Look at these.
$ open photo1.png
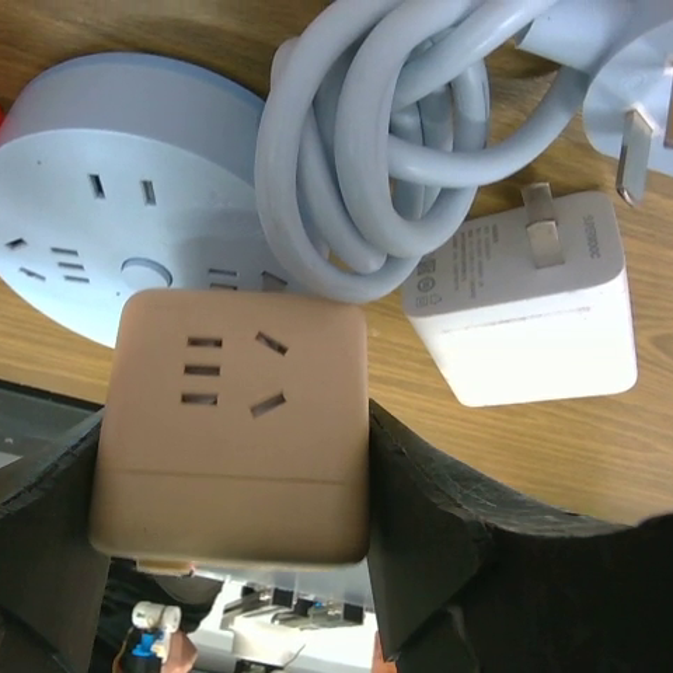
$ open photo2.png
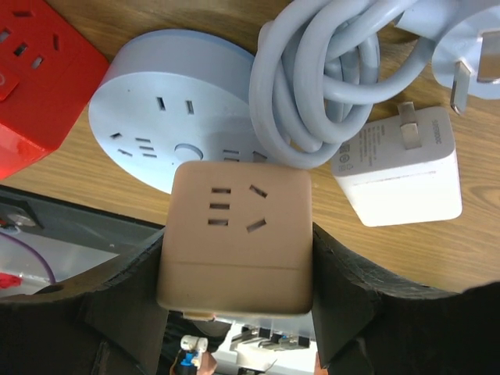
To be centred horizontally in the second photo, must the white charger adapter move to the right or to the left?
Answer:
left
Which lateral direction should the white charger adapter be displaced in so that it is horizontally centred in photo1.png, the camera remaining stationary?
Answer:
left
